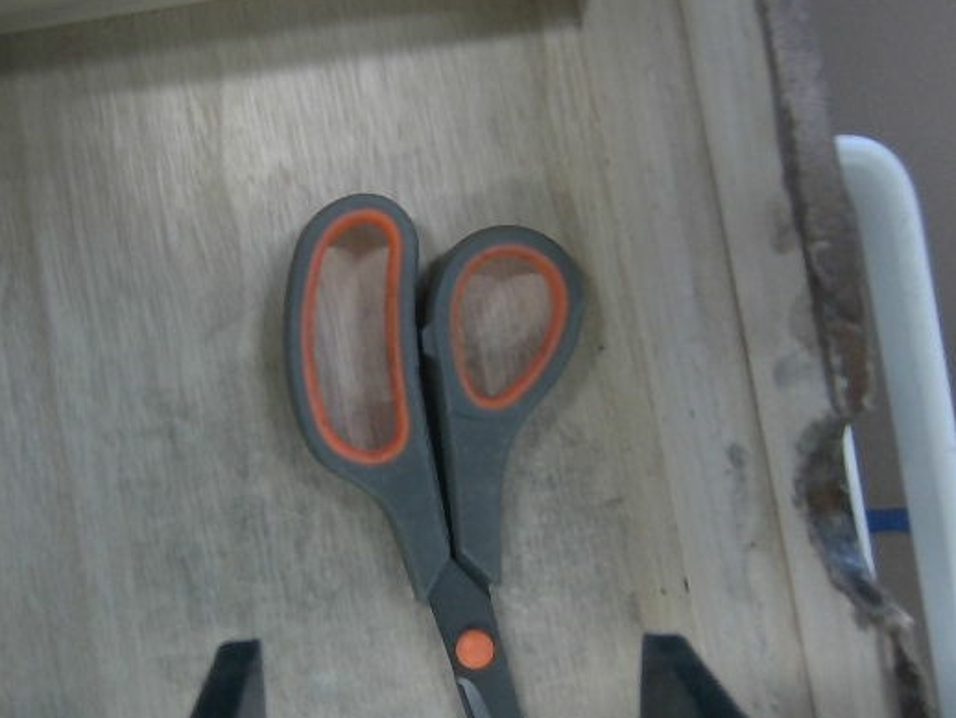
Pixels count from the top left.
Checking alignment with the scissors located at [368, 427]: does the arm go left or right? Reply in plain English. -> Looks like left.
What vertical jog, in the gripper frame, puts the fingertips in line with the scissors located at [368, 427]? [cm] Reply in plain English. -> It's 3.4 cm up.
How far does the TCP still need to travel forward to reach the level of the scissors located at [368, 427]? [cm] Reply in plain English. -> Estimated 7.0 cm.
